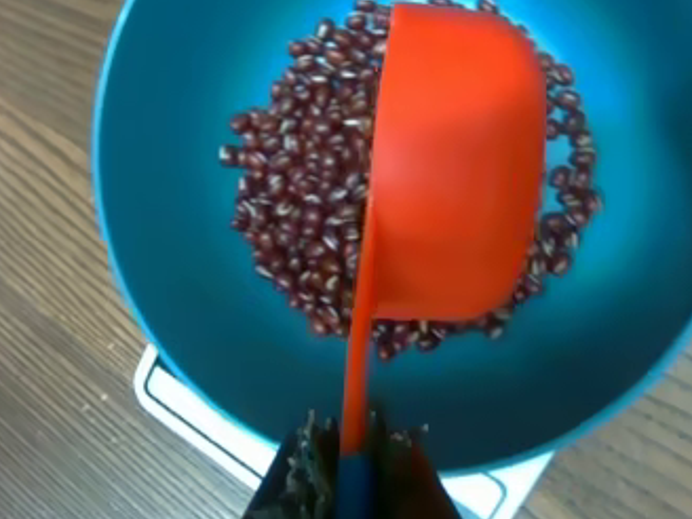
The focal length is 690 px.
- Is the spot at pixel 678,70 or the beans at pixel 294,197 the nearer one?
= spot at pixel 678,70
- Checking: how far is the spot at pixel 68,157 from my camera right now (millimeters)?
= 315
- Say the depth of the spot at pixel 275,41. Report lengths in millimeters.
= 228
